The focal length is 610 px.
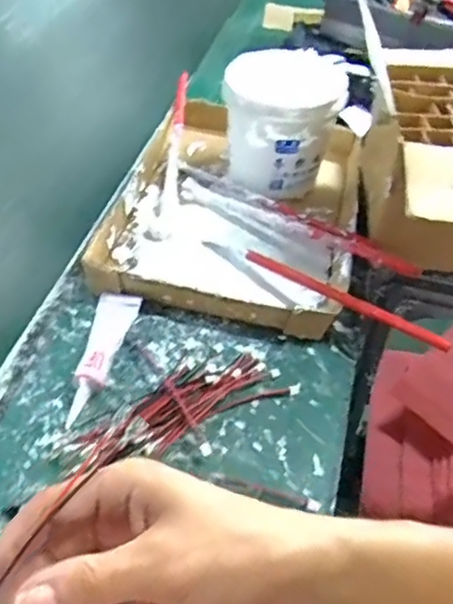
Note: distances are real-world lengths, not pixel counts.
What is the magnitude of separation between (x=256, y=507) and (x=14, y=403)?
278mm

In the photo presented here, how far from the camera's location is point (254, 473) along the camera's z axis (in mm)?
457

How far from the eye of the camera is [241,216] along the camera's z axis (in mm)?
642

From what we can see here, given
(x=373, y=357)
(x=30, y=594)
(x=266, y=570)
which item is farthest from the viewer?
(x=373, y=357)

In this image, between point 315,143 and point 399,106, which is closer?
point 399,106

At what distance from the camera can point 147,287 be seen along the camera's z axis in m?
0.546

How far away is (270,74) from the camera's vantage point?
2.067 feet

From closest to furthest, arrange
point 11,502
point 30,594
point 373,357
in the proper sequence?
point 30,594
point 11,502
point 373,357

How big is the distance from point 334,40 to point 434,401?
23.34 inches

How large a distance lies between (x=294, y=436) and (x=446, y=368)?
63.0cm

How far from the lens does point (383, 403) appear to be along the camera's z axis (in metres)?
1.031

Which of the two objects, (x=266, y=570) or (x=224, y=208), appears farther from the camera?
(x=224, y=208)

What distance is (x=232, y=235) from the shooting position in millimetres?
637

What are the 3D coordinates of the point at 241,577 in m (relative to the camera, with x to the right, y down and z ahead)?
(0.006, 0.115, 0.257)

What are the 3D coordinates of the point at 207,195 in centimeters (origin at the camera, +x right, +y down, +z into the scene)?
(-2.1, -11.5, 65.3)

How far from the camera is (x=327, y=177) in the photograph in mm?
747

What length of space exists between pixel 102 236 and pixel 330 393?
26.5 cm

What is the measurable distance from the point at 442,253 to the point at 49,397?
1.299 ft

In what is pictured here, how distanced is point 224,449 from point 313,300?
17.1cm

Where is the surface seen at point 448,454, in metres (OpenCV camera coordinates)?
(0.361, 0.247, 1.004)

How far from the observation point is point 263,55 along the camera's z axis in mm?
638

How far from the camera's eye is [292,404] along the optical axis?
500 mm

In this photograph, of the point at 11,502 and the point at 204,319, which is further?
the point at 204,319
